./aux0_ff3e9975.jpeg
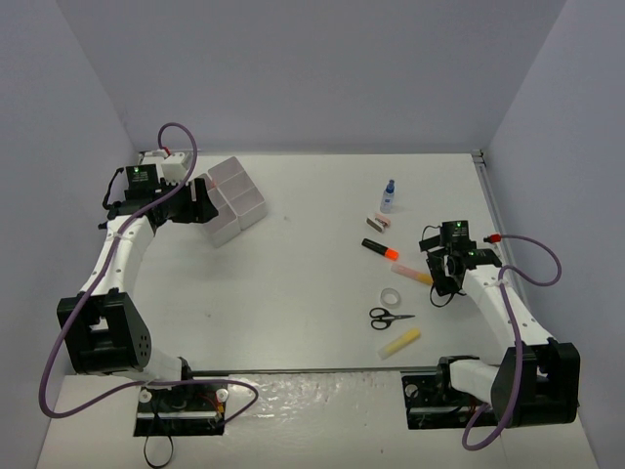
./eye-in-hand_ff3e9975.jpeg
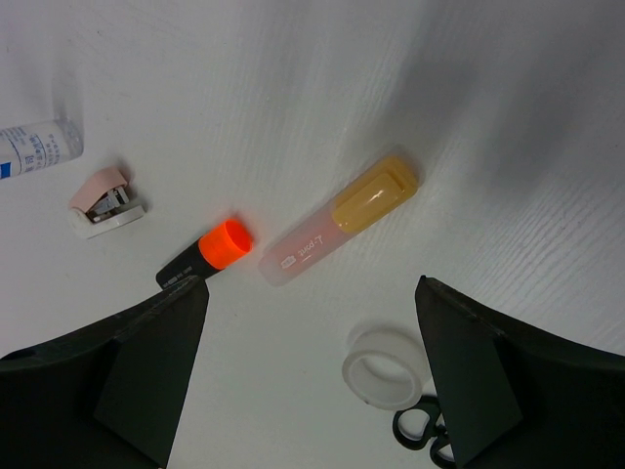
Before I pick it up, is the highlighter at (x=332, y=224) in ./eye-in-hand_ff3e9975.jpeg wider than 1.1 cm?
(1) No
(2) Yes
2
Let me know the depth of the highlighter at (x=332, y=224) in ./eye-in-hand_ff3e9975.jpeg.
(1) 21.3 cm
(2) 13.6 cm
1
